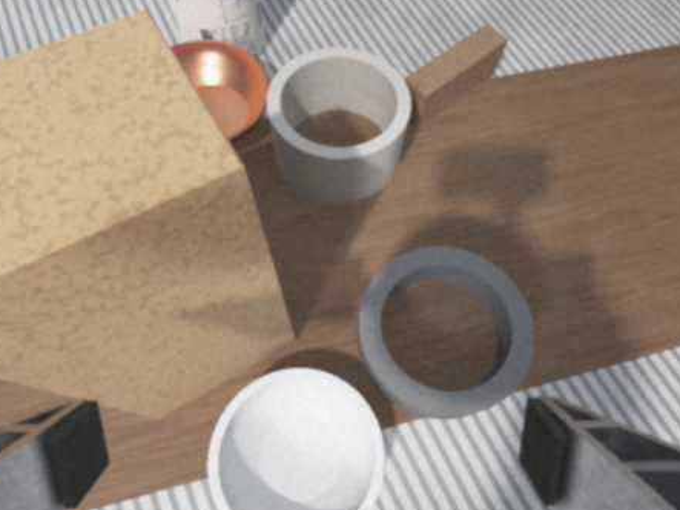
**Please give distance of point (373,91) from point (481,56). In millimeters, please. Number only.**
85

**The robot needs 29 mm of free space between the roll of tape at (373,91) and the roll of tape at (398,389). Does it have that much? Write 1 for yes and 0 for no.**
1

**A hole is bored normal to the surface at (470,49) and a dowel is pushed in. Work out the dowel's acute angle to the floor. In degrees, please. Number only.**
90

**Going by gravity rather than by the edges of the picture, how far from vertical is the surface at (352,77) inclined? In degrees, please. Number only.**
0

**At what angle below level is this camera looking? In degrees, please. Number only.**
64

